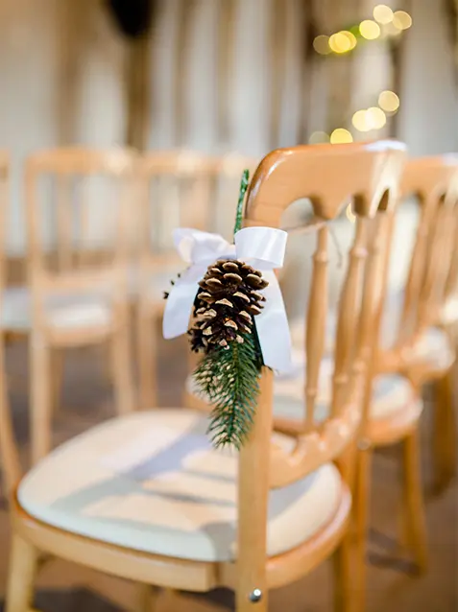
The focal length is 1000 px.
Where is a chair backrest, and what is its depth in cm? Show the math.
Position in the image: (353, 314)
Opposite edges: (261, 586), (353, 145)
Apparent size = sqrt((353 - 261)**2 + (586 - 145)**2) = 450 px
Physical size ~ 47.9 cm
Distance = focal length * physical size / apparent size = 1000 * 47.9 / 450 = 106.4 cm
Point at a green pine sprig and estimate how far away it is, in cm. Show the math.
Position in the image: (232, 375)
Opposite edges: (227, 444), (246, 170)
Apparent size = sqrt((246 - 227)**2 + (444 - 170)**2) = 275 px
Physical size ~ 25.7 cm
Distance = focal length * physical size / apparent size = 1000 * 25.7 / 275 = 93.5 cm
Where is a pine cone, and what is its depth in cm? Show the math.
Position in the image: (226, 304)
Opposite edges: (204, 349), (247, 264)
Apparent size = sqrt((247 - 204)**2 + (349 - 264)**2) = 95 px
Physical size ~ 8.6 cm
Distance = focal length * physical size / apparent size = 1000 * 8.6 / 95 = 90.5 cm
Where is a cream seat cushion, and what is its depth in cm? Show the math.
Position in the image: (165, 489)
Opposite edges: (27, 475), (335, 509)
Apparent size = sqrt((335 - 27)**2 + (509 - 475)**2) = 310 px
Physical size ~ 36.4 cm
Distance = focal length * physical size / apparent size = 1000 * 36.4 / 310 = 117.4 cm
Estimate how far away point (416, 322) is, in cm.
157.2
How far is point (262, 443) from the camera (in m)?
0.998
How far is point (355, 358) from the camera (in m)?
1.203
